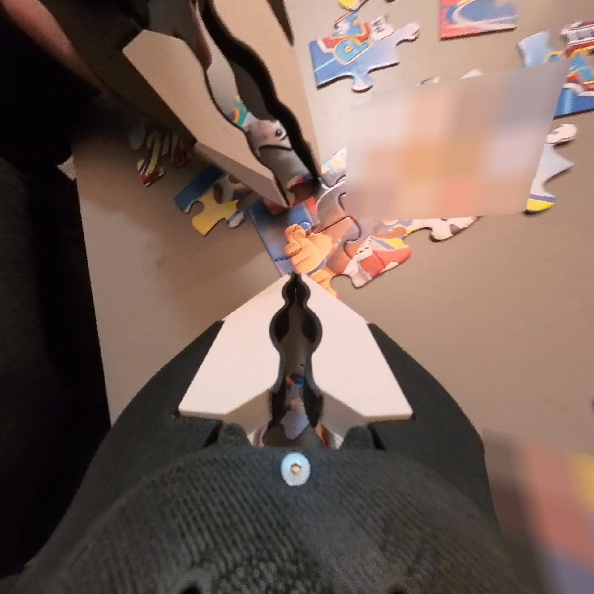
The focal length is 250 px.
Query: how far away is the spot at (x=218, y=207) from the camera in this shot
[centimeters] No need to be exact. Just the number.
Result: 19
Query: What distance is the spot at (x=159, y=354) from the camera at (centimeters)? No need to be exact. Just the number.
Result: 18
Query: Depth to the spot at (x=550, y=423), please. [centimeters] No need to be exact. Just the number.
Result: 12
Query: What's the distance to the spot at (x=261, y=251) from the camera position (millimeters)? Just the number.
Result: 174
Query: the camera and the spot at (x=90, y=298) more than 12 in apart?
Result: nope
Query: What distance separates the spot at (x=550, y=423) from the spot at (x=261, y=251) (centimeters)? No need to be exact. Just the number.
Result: 19
